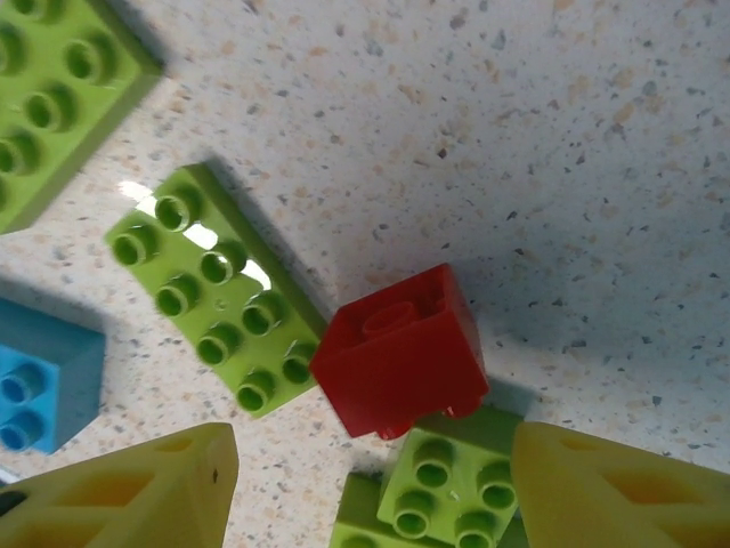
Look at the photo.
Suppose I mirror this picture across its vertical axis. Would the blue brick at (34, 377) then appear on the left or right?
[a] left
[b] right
b
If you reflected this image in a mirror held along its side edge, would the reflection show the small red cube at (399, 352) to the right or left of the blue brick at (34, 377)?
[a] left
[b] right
a
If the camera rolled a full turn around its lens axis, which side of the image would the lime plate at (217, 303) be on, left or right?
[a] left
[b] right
a
